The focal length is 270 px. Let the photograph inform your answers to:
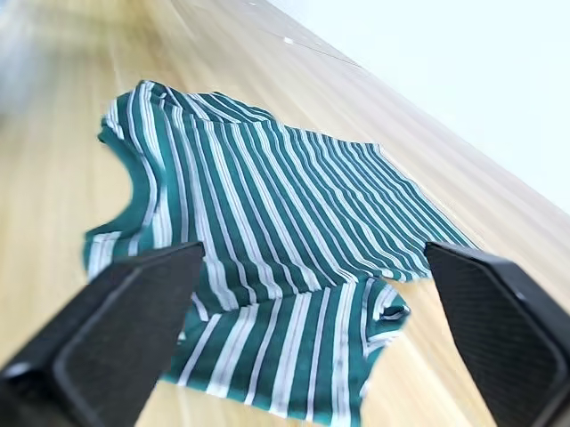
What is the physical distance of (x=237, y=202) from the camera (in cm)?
24.4

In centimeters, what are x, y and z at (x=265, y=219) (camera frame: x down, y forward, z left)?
(-0.8, 24.3, 2.2)

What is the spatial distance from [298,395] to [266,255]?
0.322ft

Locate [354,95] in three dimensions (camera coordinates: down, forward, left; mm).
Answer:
(-309, 629, -147)

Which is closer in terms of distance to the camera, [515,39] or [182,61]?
[182,61]

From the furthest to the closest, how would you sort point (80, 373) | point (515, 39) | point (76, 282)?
point (515, 39) > point (76, 282) > point (80, 373)

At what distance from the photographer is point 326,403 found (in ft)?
0.50

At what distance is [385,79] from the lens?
80.7 cm

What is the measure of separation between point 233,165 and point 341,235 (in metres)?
0.13

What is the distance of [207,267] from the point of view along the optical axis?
0.612 ft

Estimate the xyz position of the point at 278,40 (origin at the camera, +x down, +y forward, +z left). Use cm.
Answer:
(-48.9, 70.3, 3.3)

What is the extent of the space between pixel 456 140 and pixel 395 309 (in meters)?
0.66

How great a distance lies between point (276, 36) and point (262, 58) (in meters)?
0.26

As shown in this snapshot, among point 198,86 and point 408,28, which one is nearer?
point 198,86

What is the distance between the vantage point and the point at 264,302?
184 millimetres

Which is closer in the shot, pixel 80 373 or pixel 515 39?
pixel 80 373

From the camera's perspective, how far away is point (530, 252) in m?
0.41

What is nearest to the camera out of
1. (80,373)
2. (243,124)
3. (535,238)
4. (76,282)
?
(80,373)

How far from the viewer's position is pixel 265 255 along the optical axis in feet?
0.70

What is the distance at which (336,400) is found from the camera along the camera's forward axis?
6.10 inches

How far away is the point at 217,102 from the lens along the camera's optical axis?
345 millimetres

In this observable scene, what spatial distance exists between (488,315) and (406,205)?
312 millimetres

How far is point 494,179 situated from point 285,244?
1.991 feet
